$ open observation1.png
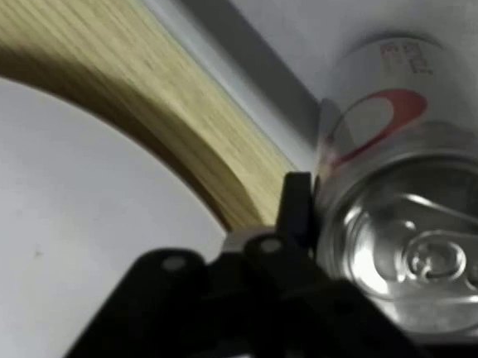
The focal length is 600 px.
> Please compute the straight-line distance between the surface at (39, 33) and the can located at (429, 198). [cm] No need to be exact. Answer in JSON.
{"value_cm": 18}
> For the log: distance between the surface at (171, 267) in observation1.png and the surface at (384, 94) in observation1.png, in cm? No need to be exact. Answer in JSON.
{"value_cm": 8}
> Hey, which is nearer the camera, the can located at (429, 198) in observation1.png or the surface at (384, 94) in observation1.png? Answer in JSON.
{"value": "can located at (429, 198) in observation1.png"}
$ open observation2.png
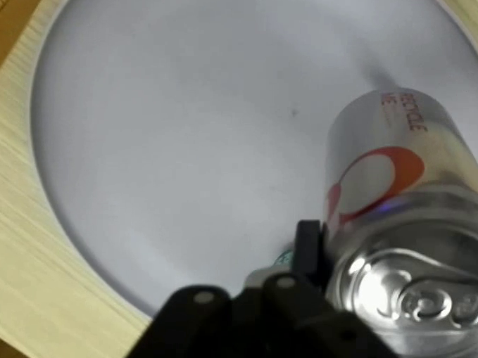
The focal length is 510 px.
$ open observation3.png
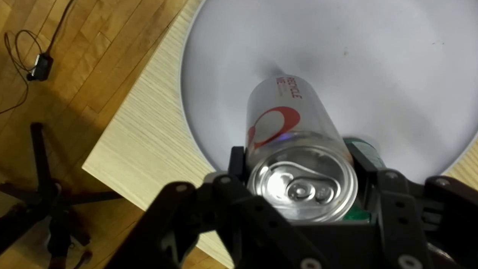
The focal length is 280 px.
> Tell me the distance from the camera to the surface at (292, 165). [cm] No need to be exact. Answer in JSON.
{"value_cm": 14}
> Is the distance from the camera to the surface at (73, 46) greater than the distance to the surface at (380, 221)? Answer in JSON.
{"value": true}
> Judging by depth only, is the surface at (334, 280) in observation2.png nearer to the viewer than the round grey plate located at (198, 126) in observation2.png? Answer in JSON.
{"value": true}
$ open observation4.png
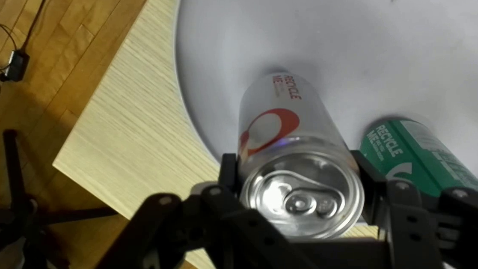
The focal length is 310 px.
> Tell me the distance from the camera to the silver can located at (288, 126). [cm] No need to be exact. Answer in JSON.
{"value_cm": 15}
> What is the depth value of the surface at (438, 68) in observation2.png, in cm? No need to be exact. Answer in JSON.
{"value_cm": 24}
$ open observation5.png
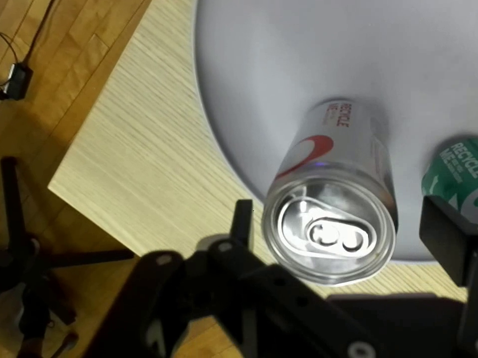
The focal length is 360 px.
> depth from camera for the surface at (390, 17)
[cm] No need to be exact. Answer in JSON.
{"value_cm": 19}
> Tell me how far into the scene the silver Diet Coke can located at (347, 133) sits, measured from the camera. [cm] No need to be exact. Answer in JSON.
{"value_cm": 17}
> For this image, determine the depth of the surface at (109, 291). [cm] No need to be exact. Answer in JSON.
{"value_cm": 150}
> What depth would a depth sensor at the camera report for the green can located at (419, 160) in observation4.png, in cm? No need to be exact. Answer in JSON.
{"value_cm": 18}
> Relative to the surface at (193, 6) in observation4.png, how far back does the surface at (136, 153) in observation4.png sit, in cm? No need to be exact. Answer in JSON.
{"value_cm": 7}
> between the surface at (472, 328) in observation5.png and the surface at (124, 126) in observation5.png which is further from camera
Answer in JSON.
{"value": "surface at (124, 126) in observation5.png"}
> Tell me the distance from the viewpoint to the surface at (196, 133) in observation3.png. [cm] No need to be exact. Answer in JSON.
{"value_cm": 28}
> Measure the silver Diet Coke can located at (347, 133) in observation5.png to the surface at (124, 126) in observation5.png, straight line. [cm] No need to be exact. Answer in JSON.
{"value_cm": 17}
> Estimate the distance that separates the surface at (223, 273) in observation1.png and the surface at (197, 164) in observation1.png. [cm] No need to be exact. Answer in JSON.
{"value_cm": 14}
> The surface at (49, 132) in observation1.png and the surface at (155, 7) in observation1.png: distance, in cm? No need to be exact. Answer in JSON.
{"value_cm": 8}
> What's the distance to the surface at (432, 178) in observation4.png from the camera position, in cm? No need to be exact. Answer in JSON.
{"value_cm": 17}
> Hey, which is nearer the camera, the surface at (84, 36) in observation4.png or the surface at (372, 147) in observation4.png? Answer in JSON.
{"value": "surface at (372, 147) in observation4.png"}
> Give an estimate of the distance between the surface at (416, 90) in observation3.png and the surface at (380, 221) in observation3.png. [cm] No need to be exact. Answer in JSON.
{"value_cm": 20}
